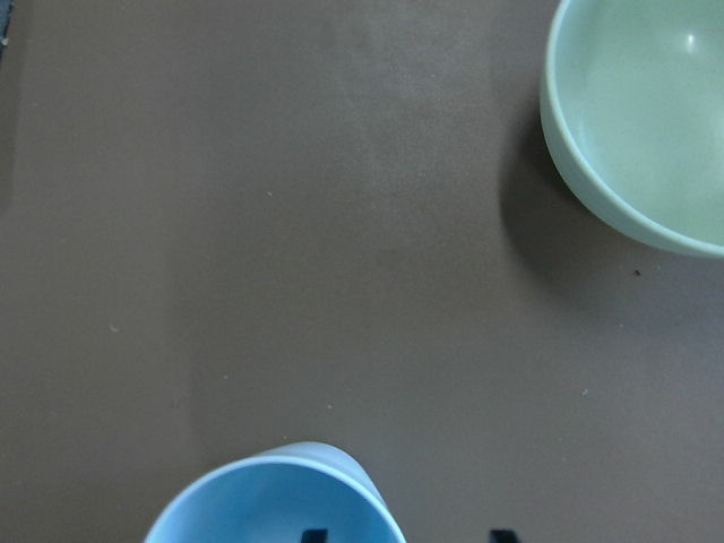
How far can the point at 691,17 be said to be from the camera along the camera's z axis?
226 millimetres

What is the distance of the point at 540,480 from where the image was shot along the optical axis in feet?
0.72

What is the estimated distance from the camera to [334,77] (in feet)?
0.82

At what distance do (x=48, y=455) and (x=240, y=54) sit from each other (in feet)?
0.66

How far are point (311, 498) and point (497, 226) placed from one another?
0.469 ft

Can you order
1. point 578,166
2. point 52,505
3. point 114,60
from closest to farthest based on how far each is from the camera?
point 578,166 < point 52,505 < point 114,60

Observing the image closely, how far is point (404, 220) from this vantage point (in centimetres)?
23.9

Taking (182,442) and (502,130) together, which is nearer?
(182,442)

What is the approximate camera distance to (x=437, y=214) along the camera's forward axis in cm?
23.9

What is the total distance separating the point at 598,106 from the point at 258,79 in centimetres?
15.8

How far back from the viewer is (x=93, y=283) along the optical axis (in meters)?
0.24

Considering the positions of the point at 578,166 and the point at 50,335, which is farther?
the point at 50,335

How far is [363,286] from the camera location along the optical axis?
9.22 inches

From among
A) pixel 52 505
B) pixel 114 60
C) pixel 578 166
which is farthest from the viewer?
pixel 114 60

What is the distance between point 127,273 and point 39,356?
0.05m

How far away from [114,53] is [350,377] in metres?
0.19

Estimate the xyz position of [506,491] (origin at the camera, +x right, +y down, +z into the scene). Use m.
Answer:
(0.060, 0.093, 0.220)

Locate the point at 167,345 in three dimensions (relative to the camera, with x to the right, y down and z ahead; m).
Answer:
(-0.086, 0.034, 0.231)

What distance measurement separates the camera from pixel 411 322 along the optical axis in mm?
231

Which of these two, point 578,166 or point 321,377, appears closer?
point 578,166

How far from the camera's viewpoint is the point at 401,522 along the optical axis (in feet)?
0.72

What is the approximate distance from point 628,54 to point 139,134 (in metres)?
0.23

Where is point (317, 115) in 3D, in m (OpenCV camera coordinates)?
(-0.022, -0.073, 0.248)
